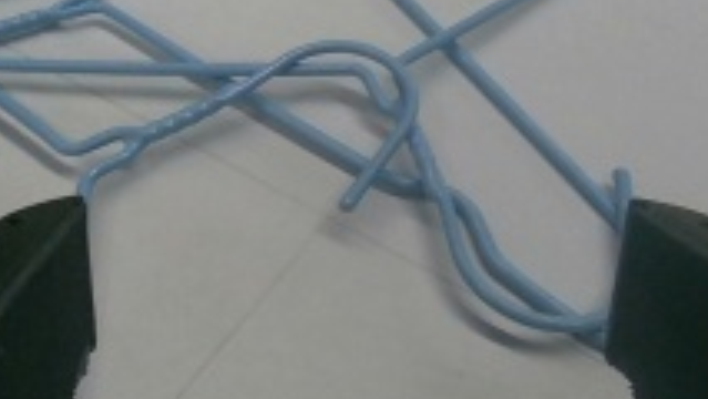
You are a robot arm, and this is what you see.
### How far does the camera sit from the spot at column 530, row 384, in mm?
The camera is 176 mm from the spot at column 530, row 384.

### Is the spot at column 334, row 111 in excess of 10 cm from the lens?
Yes.

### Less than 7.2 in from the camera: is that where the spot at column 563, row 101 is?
No.

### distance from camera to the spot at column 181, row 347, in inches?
I'd estimate 7.0 in.

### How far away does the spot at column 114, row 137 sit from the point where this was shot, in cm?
About 21.5 cm.

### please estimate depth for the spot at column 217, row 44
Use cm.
Approximately 25.0 cm.

